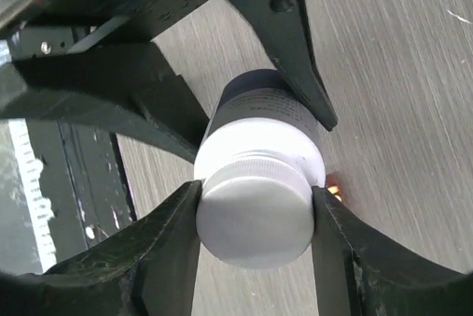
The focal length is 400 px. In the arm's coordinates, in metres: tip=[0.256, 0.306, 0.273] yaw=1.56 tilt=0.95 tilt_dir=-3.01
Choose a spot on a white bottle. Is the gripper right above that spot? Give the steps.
White bottle: pixel (258, 162)
Spot straight below the gripper: (254, 192)
Error right in the picture ≈ 0.006 m
Error up in the picture ≈ 0.011 m
Picture right, in the arm's axes = (cos(yaw), sin(yaw)) = (cos(1.56), sin(1.56)) = (0.011, 1.000)
Picture up, in the arm's axes = (-sin(yaw), cos(yaw)) = (-1.000, 0.011)
Move = error right * picture right + error up * picture up = 0.006 * (0.011, 1.000) + 0.011 * (-1.000, 0.011) = (-0.011, 0.006) m
Goal = tip + move = (0.256, 0.306) + (-0.011, 0.006) = (0.245, 0.312) m
Length of the move = sqrt((-0.011)^2 + 0.006^2) = 0.013 m
Lined up (within 0.02 m)? 0.013 < 0.02, so yes
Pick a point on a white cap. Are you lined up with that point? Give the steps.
White cap: pixel (256, 224)
Spot straight below the gripper: (254, 192)
Error right in the picture ≈ 0.005 m
Error up in the picture ≈ -0.009 m
Picture right, in the arm's axes = (cos(yaw), sin(yaw)) = (cos(1.56), sin(1.56)) = (0.011, 1.000)
Picture up, in the arm's axes = (-sin(yaw), cos(yaw)) = (-1.000, 0.011)
Move = error right * picture right + error up * picture up = 0.005 * (0.011, 1.000) + (-0.009) * (-1.000, 0.011) = (0.009, 0.005) m
Goal = tip + move = (0.256, 0.306) + (0.009, 0.005) = (0.265, 0.311) m
Length of the move = sqrt(0.009^2 + 0.005^2) = 0.010 m
Lined up (within 0.02 m)? 0.010 < 0.02, so yes
